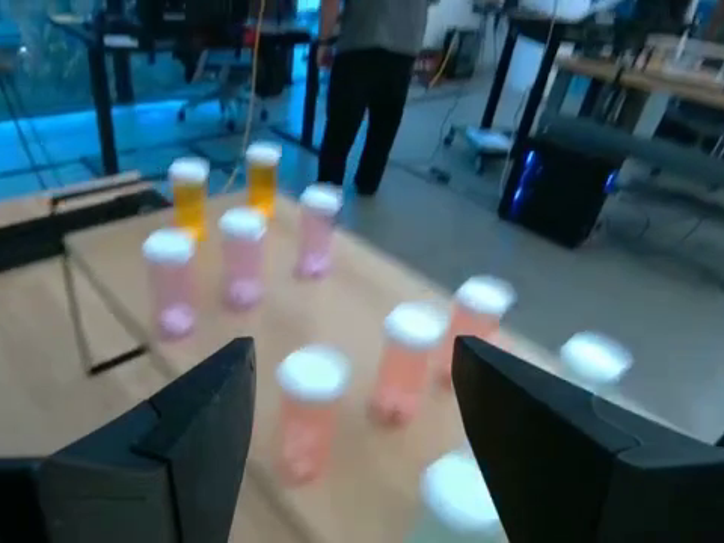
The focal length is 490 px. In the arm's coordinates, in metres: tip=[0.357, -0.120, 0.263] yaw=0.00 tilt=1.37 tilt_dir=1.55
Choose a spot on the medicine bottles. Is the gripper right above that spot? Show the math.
Medicine bottles: at (239, 258)
Going straight down, the gripper lands: below the picture
Error right in the picture ≈ -0.052 m
Error up in the picture ≈ 0.181 m
Picture right, in the arm's axes = (cos(yaw), sin(yaw)) = (cos(0.00), sin(0.00)) = (1.000, 0.000)
Picture up, in the arm's axes = (-sin(yaw), cos(yaw)) = (0.000, 1.000)
Move = error right × picture right + error up × picture up = -0.052 × (1.000, 0.000) + 0.181 × (0.000, 1.000) = (-0.052, 0.181) m
Goal = tip + move = (0.357, -0.120) + (-0.052, 0.181) = (0.305, 0.061) m
Distance to move = √((-0.052)² + 0.181²) = 0.188 m
Lined up (within 0.02 m)? 0.188 ≥ 0.02, so no
